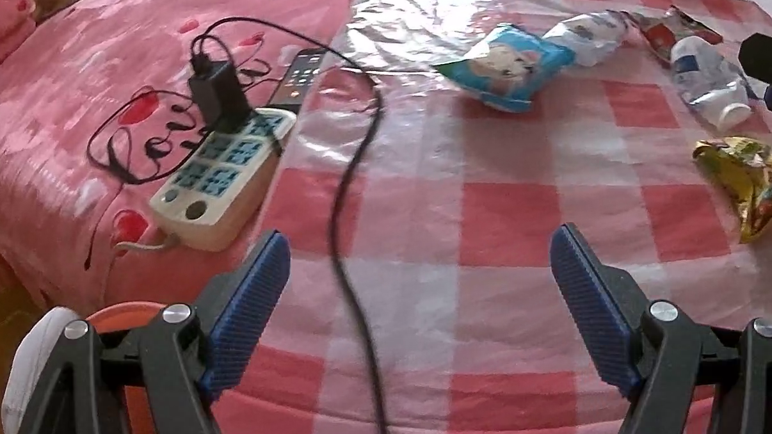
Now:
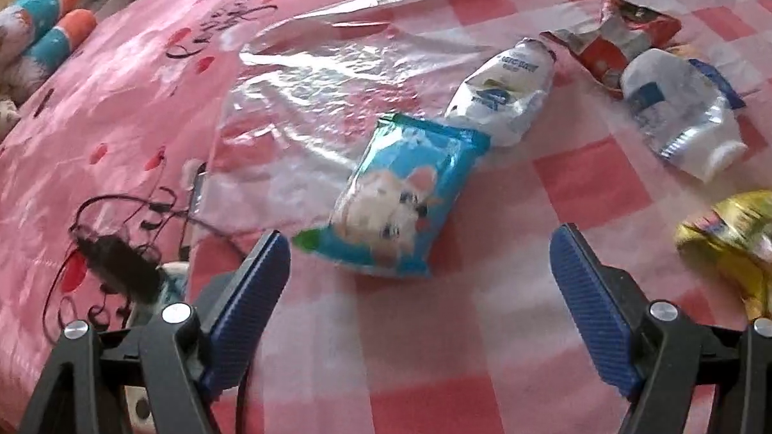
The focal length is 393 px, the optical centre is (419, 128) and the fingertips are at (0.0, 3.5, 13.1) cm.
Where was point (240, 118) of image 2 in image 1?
[376, 4]
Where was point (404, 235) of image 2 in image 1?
[518, 77]
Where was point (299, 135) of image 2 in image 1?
[428, 24]
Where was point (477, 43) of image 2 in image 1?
[571, 8]
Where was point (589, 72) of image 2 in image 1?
[650, 44]
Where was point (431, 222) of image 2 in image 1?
[533, 81]
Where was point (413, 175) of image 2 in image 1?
[525, 52]
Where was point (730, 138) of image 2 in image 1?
[740, 101]
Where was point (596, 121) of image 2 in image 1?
[649, 74]
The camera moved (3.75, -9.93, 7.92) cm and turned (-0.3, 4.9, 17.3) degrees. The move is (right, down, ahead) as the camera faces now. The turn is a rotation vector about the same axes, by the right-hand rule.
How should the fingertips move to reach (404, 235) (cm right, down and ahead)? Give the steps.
Same point in image 1: (518, 77)
Lens distortion: small
Corrected for the turn = (518, 77) rotated by (0.3, -4.9, -17.3) degrees = (464, 54)
Disparity in y = 54 - 235 = -181 px
Pixels from centre = 54 - 128 = -74 px
Depth = (focal length · move down - pixels from centre · move ahead) / disparity = (393 · (-9.93) - (-74) · 7.92) / (-181) = (-3902.49 - (-586.08)) / (-181) = -3316.41 / (-181) = 18.3 cm
Right of the camera = (x - centre x) · depth / focal length = (404 - 419) · 18.3 / 393 = -0.7 cm
Down from the camera = (y - centre y) · depth / focal length = (235 - 128) · 18.3 / 393 = 5.0 cm
From the fingertips = (right, down, depth) - fingertips = (-0.7, 5.0, 18.3) - (0.0, 3.5, 13.1) = (-0.7, 1.5, 5.2) cm
Between the fingers? no
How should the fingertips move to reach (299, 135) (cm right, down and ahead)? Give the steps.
Same point in image 1: (428, 24)
Lens distortion: small
Corrected for the turn = (428, 24) rotated by (0.3, -4.9, -17.3) degrees = (363, 28)
Disparity in y = 28 - 135 = -107 px
Pixels from centre = 28 - 128 = -100 px
Depth = (focal length · move down - pixels from centre · move ahead) / disparity = (393 · (-9.93) - (-100) · 7.92) / (-107) = (-3902.49 - (-792)) / (-107) = -3110.49 / (-107) = 29.1 cm
Right of the camera ≈ -9.1 cm
Down from the camera ≈ 0.5 cm
From the fingertips = (right, down, depth) - fingertips = (-9.1, 0.5, 29.1) - (0.0, 3.5, 13.1) = (-9.1, -3.0, 16.0) cm
Between the fingers? no
